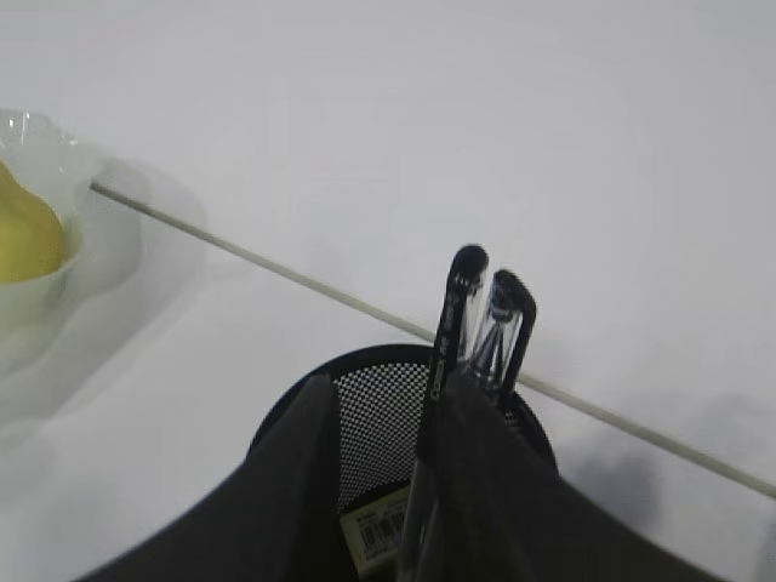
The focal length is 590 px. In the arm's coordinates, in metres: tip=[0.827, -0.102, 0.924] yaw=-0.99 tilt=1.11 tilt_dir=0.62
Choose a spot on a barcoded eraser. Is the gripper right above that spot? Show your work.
Barcoded eraser: at (381, 529)
Going straight down, the gripper lands at: (405, 536)
Gap right in the picture ≈ -0.008 m
Gap up in the picture ≈ 0.002 m
Picture right, in the arm's axes = (cos(yaw), sin(yaw)) = (cos(-0.99), sin(-0.99)) = (0.549, -0.836)
Picture up, in the arm's axes = (-sin(yaw), cos(yaw)) = (0.836, 0.549)
Move = gap right × picture right + gap up × picture up = -0.008 × (0.549, -0.836) + 0.002 × (0.836, 0.549) = (-0.003, 0.008) m
Goal = tip + move = (0.827, -0.102) + (-0.003, 0.008) = (0.824, -0.094) m
Distance to move = √((-0.003)² + 0.008²) = 0.009 m
Lined up (within 0.02 m)? 0.009 < 0.02, so yes
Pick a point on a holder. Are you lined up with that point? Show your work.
Holder: at (364, 354)
Going straight down, the gripper lands at: (405, 536)
Gap right in the picture ≈ -0.009 m
Gap up in the picture ≈ 0.036 m
Picture right, in the arm's axes = (cos(yaw), sin(yaw)) = (cos(-0.99), sin(-0.99)) = (0.549, -0.836)
Picture up, in the arm's axes = (-sin(yaw), cos(yaw)) = (0.836, 0.549)
Move = gap right × picture right + gap up × picture up = -0.009 × (0.549, -0.836) + 0.036 × (0.836, 0.549) = (0.025, 0.027) m
Goal = tip + move = (0.827, -0.102) + (0.025, 0.027) = (0.852, -0.075) m
Distance to move = √(0.025² + 0.027²) = 0.037 m
Lined up (within 0.02 m)? 0.037 ≥ 0.02, so no
